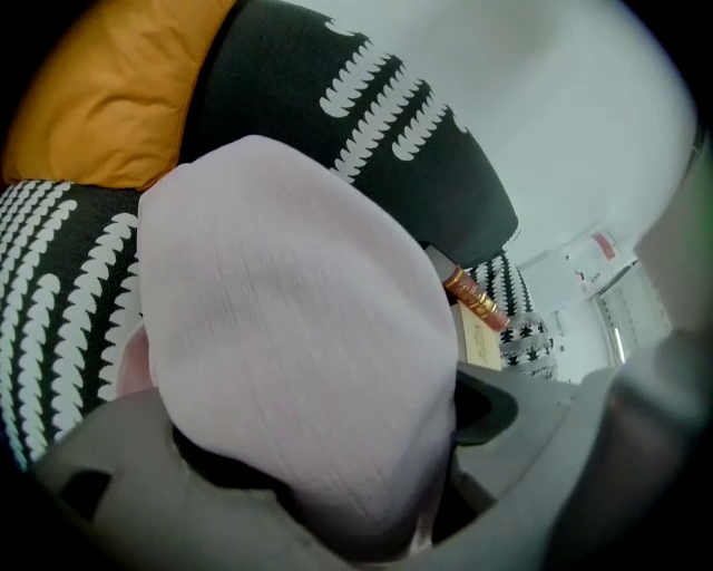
Which object has the greater depth, point x=452, y=137 or point x=459, y=202? Point x=459, y=202
Which object has the greater depth, point x=507, y=224 or point x=496, y=284? Point x=496, y=284
Which object has the greater depth, point x=468, y=326 or point x=510, y=269? Point x=510, y=269
Depth of point x=401, y=153 from the viewer (centimeters)? 24.9 cm
Next, the distance between point x=468, y=326 and point x=496, y=284. [centimeters] 34.3 cm
Distance of point x=452, y=137 relative to point x=401, y=153 (centimeters)? 11.6 cm
